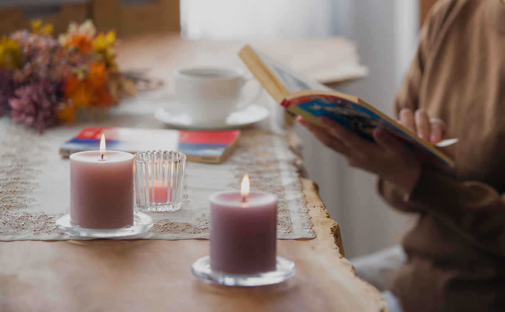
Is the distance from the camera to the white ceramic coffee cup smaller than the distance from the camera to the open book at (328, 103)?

No.

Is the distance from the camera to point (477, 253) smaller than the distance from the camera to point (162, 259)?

No.

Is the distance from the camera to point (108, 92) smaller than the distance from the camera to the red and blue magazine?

No.

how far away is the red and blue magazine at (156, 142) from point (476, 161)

0.411 metres.

